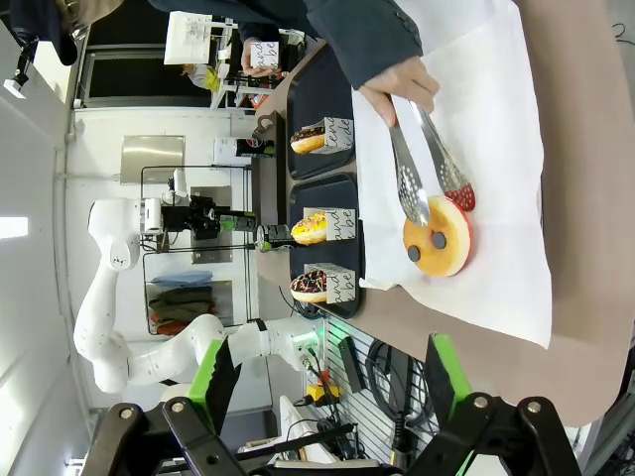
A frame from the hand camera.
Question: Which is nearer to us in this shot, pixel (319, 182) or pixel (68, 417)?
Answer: Pixel (319, 182)

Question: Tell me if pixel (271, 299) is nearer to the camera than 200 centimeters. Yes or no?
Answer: No

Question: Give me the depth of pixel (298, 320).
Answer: Around 116 centimeters

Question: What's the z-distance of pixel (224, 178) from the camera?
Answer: Around 421 centimeters

